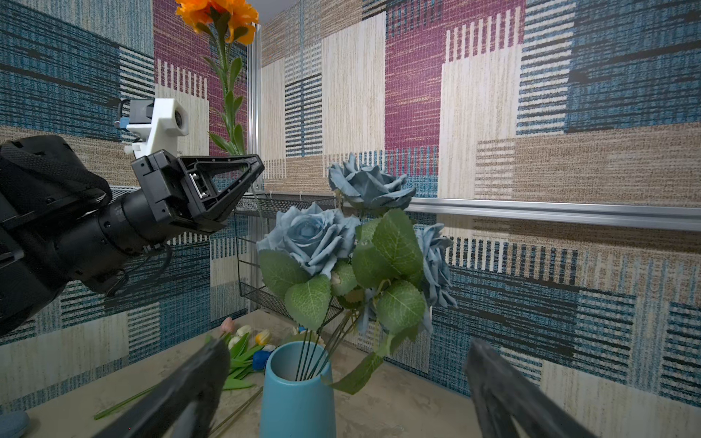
**Question:** closer one? the spot at (397, 236) / the spot at (66, 57)
**Answer:** Should be the spot at (397, 236).

**Question:** How far is the spot at (309, 146) from me, looking through this camera?
**Answer:** That's 29.9 in.

**Question:** Distance from the spot at (363, 147) to the spot at (301, 256)?
**Answer:** About 19.5 in apart.

**Question:** what is distance between the spot at (309, 146) and the spot at (66, 57)
**Answer:** Estimated: 21.6 in.

**Question:** What's the distance from my viewpoint to the spot at (363, 147)?
**Answer:** I'd say 25.8 in.

**Question:** Depth estimate for the spot at (178, 378), please.
**Answer:** Depth: 2.8 in.

